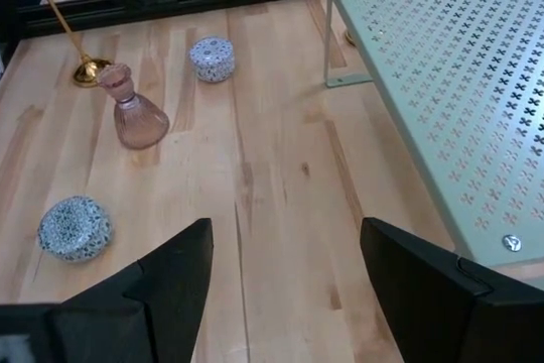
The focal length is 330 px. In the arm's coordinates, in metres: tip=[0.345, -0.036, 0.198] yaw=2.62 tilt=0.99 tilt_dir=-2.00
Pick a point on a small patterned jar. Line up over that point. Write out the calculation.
Small patterned jar: pixel (212, 50)
Going straight down, the gripper lands at: (308, 345)
Gap right in the picture ~ -0.104 m
Gap up in the picture ~ 0.358 m
Picture right, in the arm's axes = (cos(yaw), sin(yaw)) = (cos(2.62), sin(2.62)) = (-0.867, 0.498)
Picture up, in the arm's axes = (-sin(yaw), cos(yaw)) = (-0.498, -0.867)
Move = gap right * picture right + gap up * picture up = -0.104 * (-0.867, 0.498) + 0.358 * (-0.498, -0.867) = (-0.088, -0.362) m
Target = tip + move = (0.345, -0.036) + (-0.088, -0.362) = (0.257, -0.398) m
Distance to move = sqrt((-0.088)**2 + (-0.362)**2) = 0.373 m
Already lined up (within 0.02 m)? 0.373 >= 0.02, so no
